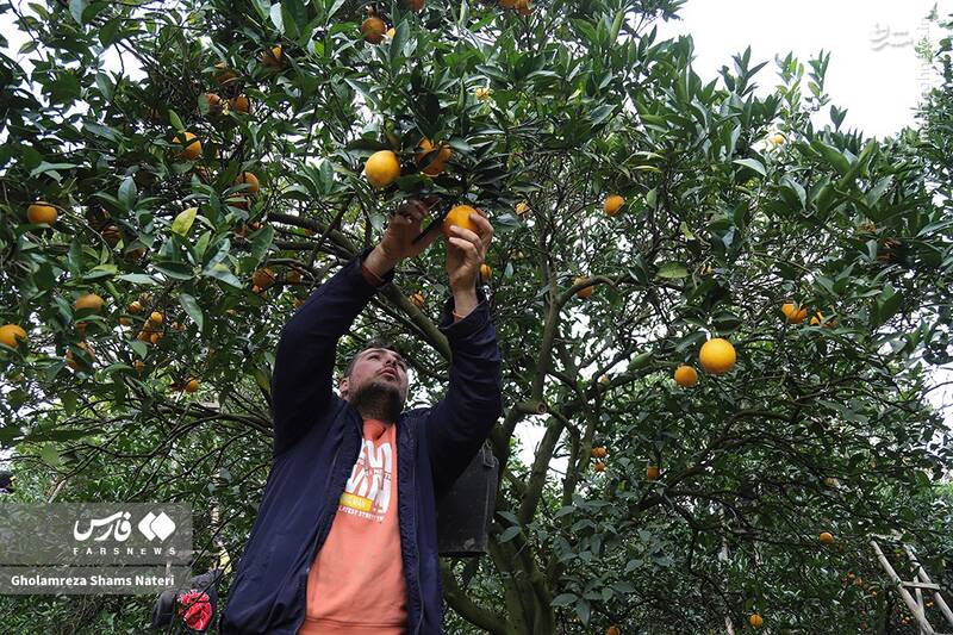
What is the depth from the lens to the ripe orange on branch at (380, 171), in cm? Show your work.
Edges: (382, 150), (382, 188)
Actual span across the view ≈ 8.3 cm
Span in pixels = 188 - 150 = 38 px
Focal length ≈ 770 px
Distance = focal length * actual span / span in pixels = 770 * 8.3 / 38 = 168.2 cm
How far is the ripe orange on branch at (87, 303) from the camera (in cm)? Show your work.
Edges: (74, 302), (104, 302)
Actual span across the view ≈ 7.1 cm
Span in pixels = 104 - 74 = 30 px
Distance = focal length * actual span / span in pixels = 770 * 7.1 / 30 = 182.2 cm
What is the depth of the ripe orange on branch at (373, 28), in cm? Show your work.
Edges: (373, 15), (373, 44)
Actual span across the view ≈ 10.5 cm
Span in pixels = 44 - 15 = 29 px
Distance = focal length * actual span / span in pixels = 770 * 10.5 / 29 = 278.8 cm
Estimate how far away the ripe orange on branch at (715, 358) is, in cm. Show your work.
Edges: (698, 356), (736, 356)
Actual span across the view ≈ 10.4 cm
Span in pixels = 736 - 698 = 38 px
Distance = focal length * actual span / span in pixels = 770 * 10.4 / 38 = 210.7 cm
